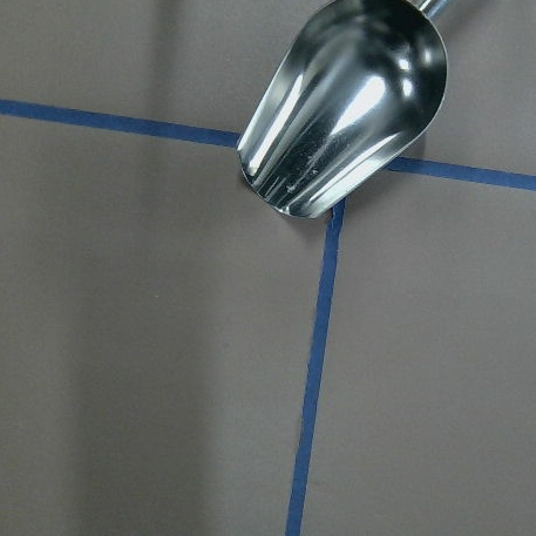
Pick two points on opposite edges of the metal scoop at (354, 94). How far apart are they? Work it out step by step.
True size ≈ 14.9 cm
Endpoints: (285, 212), (409, 2)
Size in pixels = sqrt((409 - 285)^2 + (212 - 2)^2) = 244 px
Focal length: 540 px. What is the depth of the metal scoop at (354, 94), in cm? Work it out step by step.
Distance = focal length * true size / size in pixels = 540 * 14.9 / 244 = 33.0 cm
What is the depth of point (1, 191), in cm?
35.9
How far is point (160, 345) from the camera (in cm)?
36.9
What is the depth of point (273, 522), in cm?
37.7
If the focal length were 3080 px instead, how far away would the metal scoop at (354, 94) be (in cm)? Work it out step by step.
Distance = focal length * true size / size in pixels = 3080 * 14.9 / 244 = 188.1 cm
